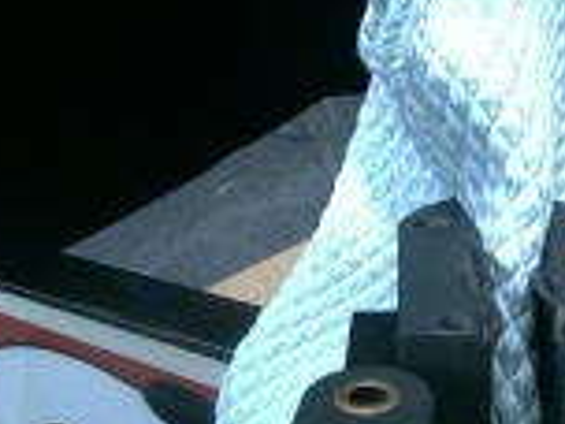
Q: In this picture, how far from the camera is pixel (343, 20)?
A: about 1253 millimetres
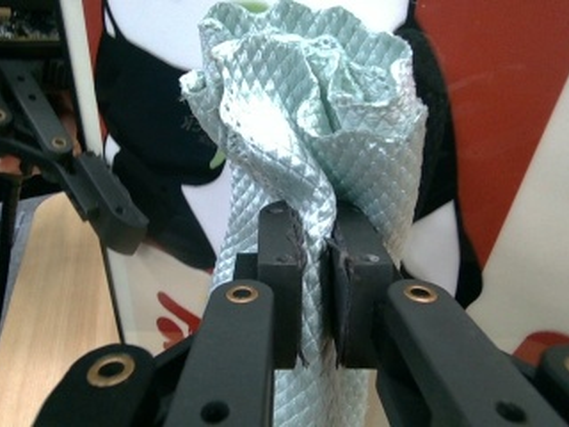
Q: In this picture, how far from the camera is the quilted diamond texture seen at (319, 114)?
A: about 86 millimetres
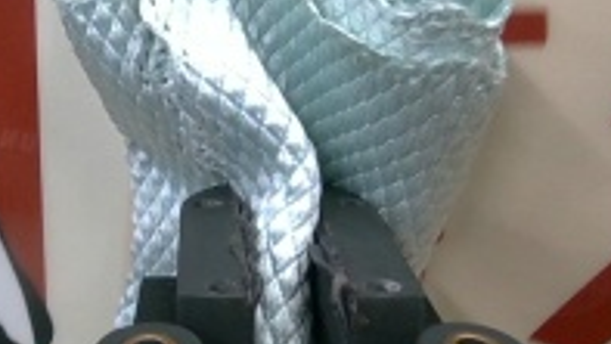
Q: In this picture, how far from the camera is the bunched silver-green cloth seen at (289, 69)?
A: about 89 millimetres
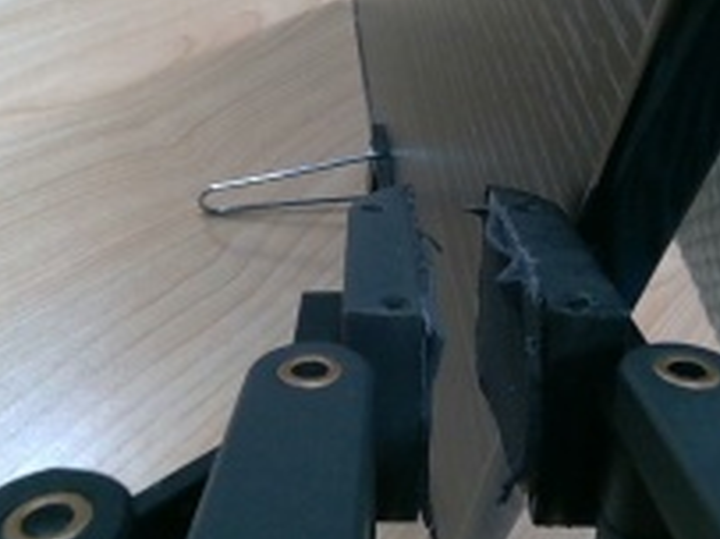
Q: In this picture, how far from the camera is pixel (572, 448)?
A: about 83 millimetres
